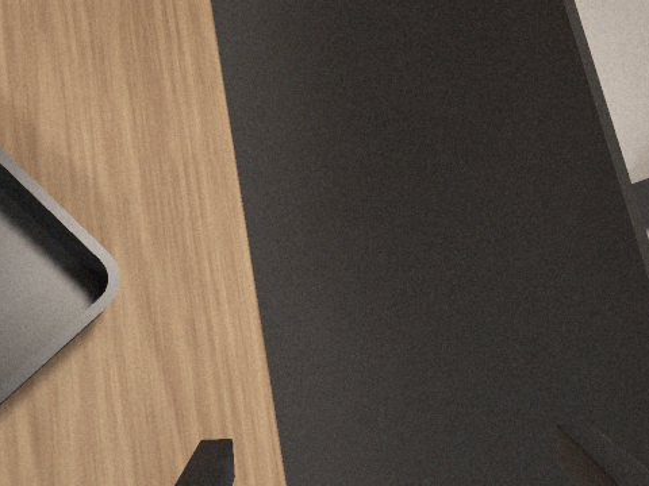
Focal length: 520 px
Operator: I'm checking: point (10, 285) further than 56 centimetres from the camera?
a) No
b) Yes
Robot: a
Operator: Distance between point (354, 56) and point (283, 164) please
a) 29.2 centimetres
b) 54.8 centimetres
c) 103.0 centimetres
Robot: a
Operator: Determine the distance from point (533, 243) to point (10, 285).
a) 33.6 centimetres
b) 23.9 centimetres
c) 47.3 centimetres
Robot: c
